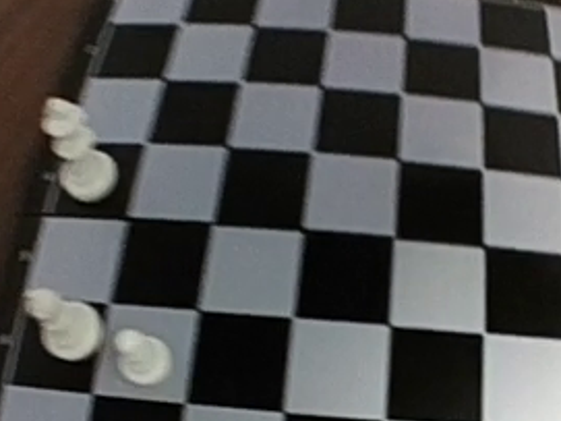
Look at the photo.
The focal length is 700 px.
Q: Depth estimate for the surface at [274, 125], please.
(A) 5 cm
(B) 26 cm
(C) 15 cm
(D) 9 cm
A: (B)
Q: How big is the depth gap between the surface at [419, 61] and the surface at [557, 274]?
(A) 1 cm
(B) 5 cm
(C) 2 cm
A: (B)
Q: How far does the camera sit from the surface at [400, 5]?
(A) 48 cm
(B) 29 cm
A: (B)
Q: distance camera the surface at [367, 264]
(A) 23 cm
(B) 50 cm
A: (A)
